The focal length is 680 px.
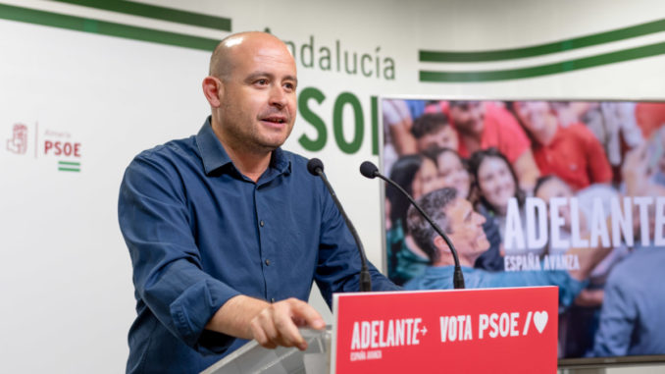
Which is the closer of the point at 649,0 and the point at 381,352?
the point at 381,352

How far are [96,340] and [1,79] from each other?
1180mm

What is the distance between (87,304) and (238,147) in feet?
4.69

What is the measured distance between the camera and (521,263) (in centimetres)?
296

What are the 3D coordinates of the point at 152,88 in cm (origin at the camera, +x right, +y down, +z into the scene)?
(-85, -46, 322)

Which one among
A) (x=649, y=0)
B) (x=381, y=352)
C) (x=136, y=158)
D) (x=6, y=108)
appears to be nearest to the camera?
(x=381, y=352)

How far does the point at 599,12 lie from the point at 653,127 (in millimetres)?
989

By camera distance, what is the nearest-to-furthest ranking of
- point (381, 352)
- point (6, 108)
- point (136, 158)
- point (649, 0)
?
point (381, 352) < point (136, 158) < point (6, 108) < point (649, 0)

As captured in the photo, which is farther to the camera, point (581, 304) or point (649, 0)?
point (649, 0)

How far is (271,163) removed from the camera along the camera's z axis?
2.05 m

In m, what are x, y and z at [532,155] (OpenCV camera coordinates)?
(0.88, -0.14, 3.01)

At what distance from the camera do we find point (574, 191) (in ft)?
9.82

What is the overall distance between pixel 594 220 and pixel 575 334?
0.50 m

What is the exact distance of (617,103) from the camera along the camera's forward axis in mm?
3068

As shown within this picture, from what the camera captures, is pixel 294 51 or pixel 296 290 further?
pixel 294 51

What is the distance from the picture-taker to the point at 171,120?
327 cm

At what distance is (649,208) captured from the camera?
301 cm

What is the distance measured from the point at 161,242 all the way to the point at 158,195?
0.23 m

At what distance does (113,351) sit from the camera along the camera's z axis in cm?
304

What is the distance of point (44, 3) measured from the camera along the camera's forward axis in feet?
9.66

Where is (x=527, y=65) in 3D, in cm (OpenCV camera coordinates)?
(115, -72, 400)

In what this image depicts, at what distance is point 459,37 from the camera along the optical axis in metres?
4.11

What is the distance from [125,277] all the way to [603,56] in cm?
276
